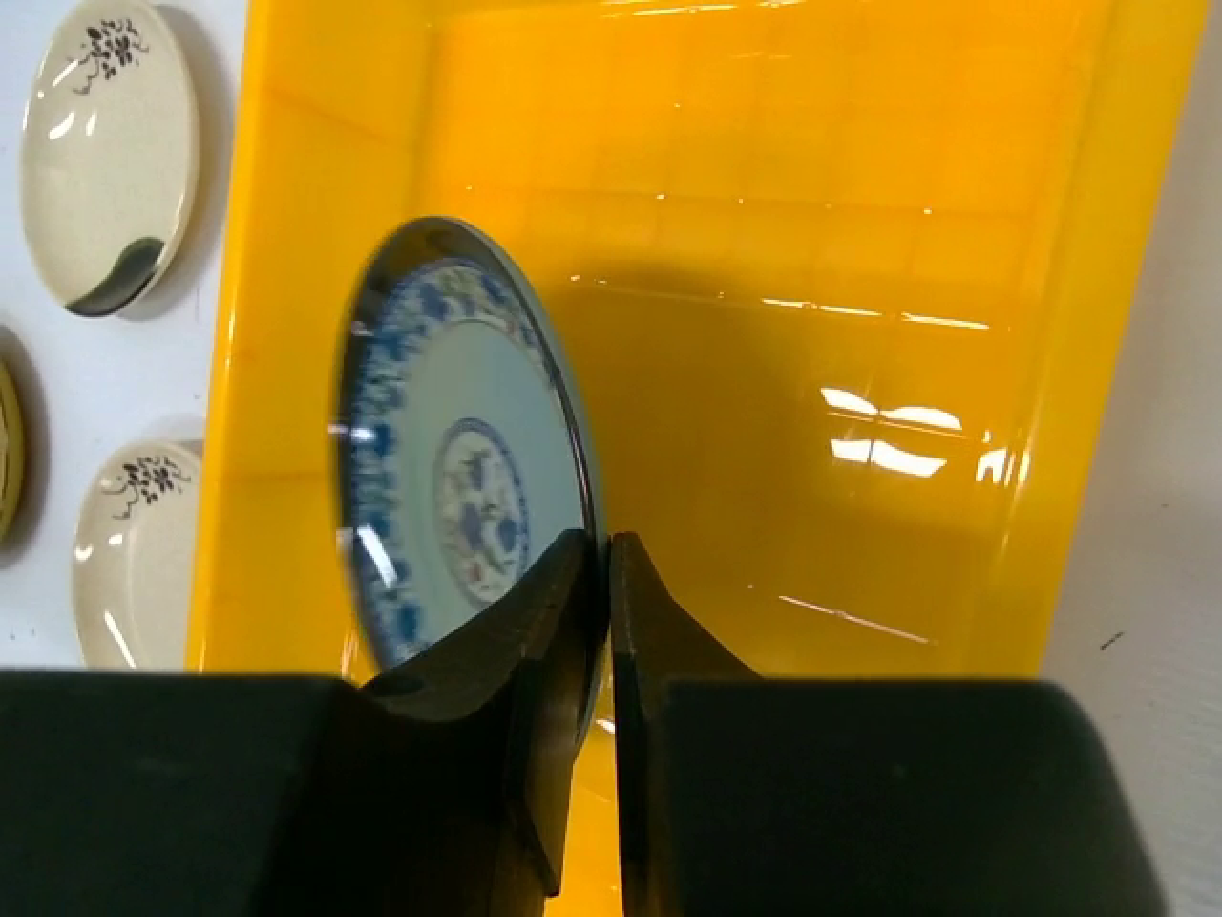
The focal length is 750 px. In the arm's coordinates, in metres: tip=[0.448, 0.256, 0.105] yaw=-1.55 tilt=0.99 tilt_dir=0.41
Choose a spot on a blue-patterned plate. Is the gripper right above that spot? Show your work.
Blue-patterned plate: pixel (464, 447)
Going straight down, the gripper lands at: (747, 523)
Error right in the picture ≈ -0.057 m
Error up in the picture ≈ 0.021 m
Picture right, in the arm's axes = (cos(yaw), sin(yaw)) = (cos(-1.55), sin(-1.55)) = (0.021, -1.000)
Picture up, in the arm's axes = (-sin(yaw), cos(yaw)) = (1.000, 0.021)
Move = error right × picture right + error up × picture up = -0.057 × (0.021, -1.000) + 0.021 × (1.000, 0.021) = (0.020, 0.057) m
Goal = tip + move = (0.448, 0.256) + (0.020, 0.057) = (0.468, 0.313) m
Length of the move = √(0.020² + 0.057²) = 0.060 m
Lined up (within 0.02 m)? 0.060 ≥ 0.02, so no
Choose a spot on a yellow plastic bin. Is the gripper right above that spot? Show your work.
Yellow plastic bin: pixel (829, 237)
Going straight down, the gripper lands at: (747, 523)
Error right in the picture ≈ 0.026 m
Error up in the picture ≈ 0.079 m
Picture right, in the arm's axes = (cos(yaw), sin(yaw)) = (cos(-1.55), sin(-1.55)) = (0.021, -1.000)
Picture up, in the arm's axes = (-sin(yaw), cos(yaw)) = (1.000, 0.021)
Move = error right × picture right + error up × picture up = 0.026 × (0.021, -1.000) + 0.079 × (1.000, 0.021) = (0.080, -0.024) m
Goal = tip + move = (0.448, 0.256) + (0.080, -0.024) = (0.528, 0.232) m
Length of the move = √(0.080² + (-0.024)²) = 0.084 m
Lined up (within 0.02 m)? 0.084 ≥ 0.02, so no
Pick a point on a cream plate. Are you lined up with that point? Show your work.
Cream plate: pixel (111, 119)
Going straight down, the gripper lands at: (747, 523)
Error right in the picture ≈ -0.327 m
Error up in the picture ≈ 0.189 m
Picture right, in the arm's axes = (cos(yaw), sin(yaw)) = (cos(-1.55), sin(-1.55)) = (0.021, -1.000)
Picture up, in the arm's axes = (-sin(yaw), cos(yaw)) = (1.000, 0.021)
Move = error right × picture right + error up × picture up = -0.327 × (0.021, -1.000) + 0.189 × (1.000, 0.021) = (0.182, 0.331) m
Goal = tip + move = (0.448, 0.256) + (0.182, 0.331) = (0.630, 0.587) m
Length of the move = √(0.182² + 0.331²) = 0.378 m
Lined up (within 0.02 m)? 0.378 ≥ 0.02, so no
